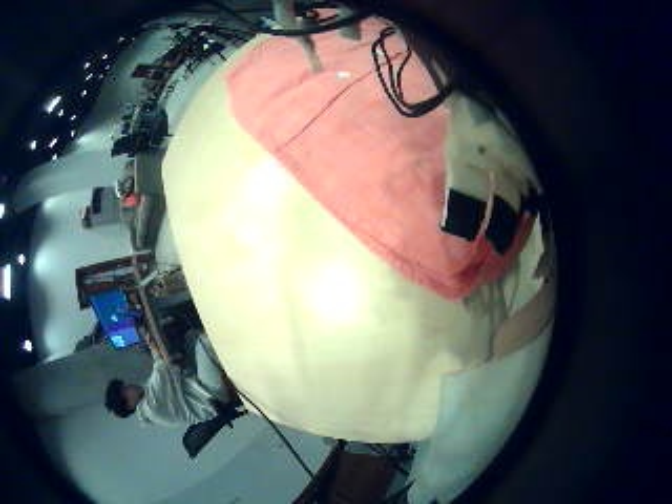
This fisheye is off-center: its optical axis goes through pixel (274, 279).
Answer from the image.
From the lens, the pale table @ x=316, y=316 is about 15.5 cm away.
Of the point at x=169, y=358 and the point at x=143, y=242, the one nearer the lens is the point at x=169, y=358.
The z-distance from the camera to the point at x=162, y=383 is 74.9 cm.
The estimated distance from the point at x=368, y=379 to the pale table @ x=316, y=316 is 9.0 cm.
Between the point at x=412, y=318 and the point at x=133, y=320, the one lying at greater depth is the point at x=133, y=320.
The point at x=169, y=358 and the point at x=145, y=196 sit about 261.0 cm from each other.
